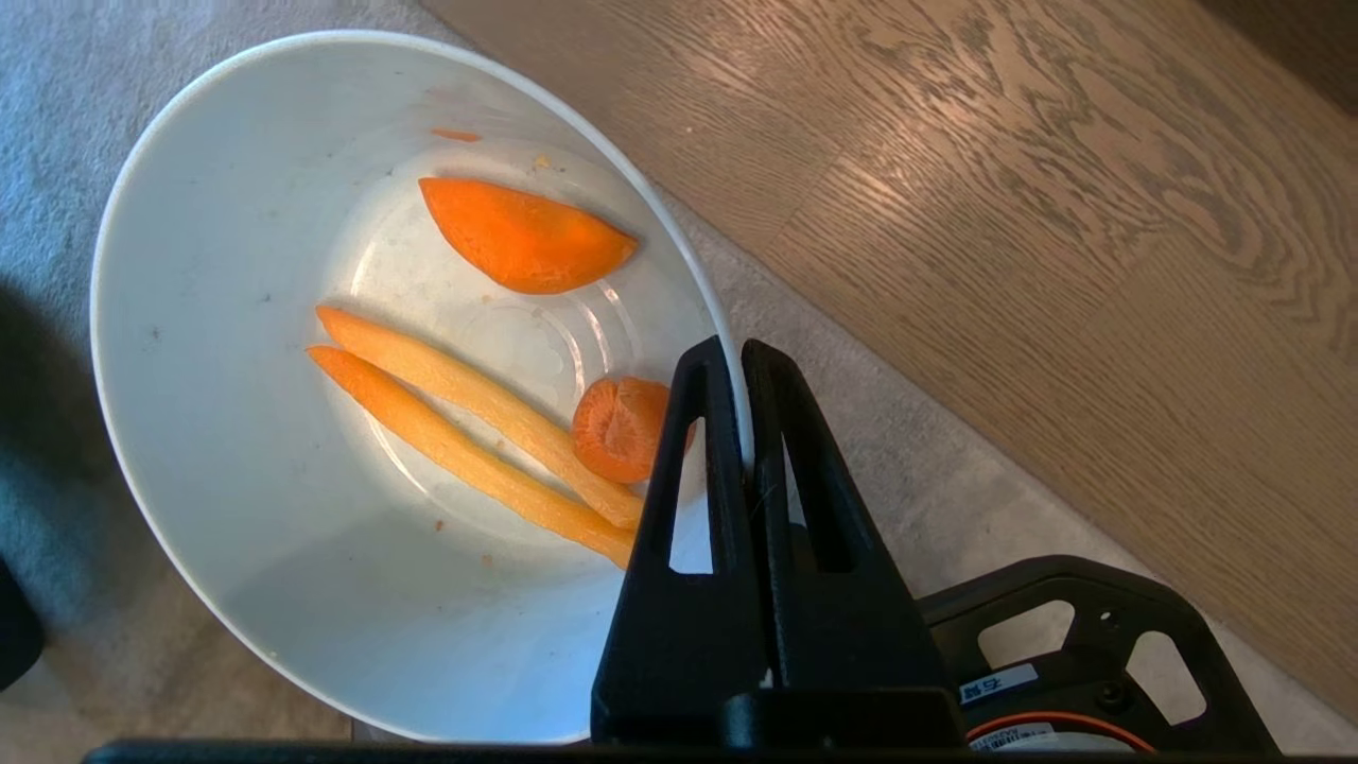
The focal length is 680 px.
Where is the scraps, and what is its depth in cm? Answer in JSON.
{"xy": [525, 238], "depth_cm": 13.8}
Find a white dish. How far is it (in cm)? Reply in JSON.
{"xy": [233, 351], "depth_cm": 14.3}
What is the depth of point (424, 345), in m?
0.155
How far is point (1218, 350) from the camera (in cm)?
69.5
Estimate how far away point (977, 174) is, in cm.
68.9
